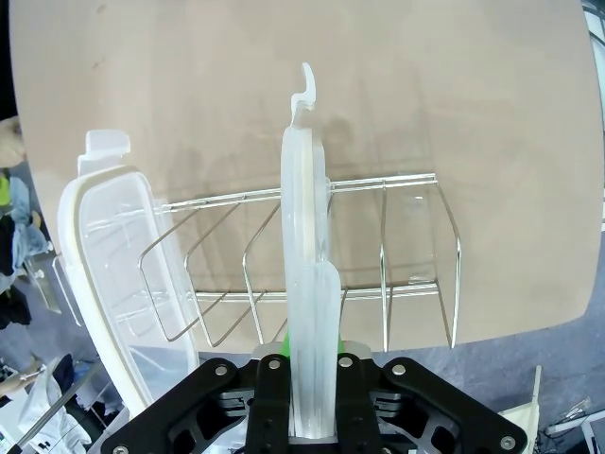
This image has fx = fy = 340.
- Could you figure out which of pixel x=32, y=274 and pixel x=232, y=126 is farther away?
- pixel x=32, y=274
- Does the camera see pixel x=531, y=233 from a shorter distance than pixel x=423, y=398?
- no
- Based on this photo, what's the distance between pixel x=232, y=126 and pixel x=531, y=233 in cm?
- 25.3 cm
